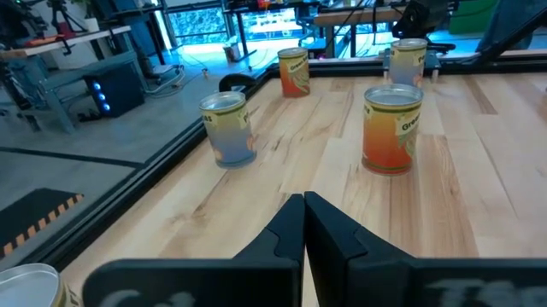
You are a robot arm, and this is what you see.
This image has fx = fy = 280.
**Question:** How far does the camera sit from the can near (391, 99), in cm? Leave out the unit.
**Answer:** 32.1

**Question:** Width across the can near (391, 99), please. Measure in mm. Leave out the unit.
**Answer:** 60

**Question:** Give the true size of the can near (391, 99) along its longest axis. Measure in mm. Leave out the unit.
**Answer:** 113

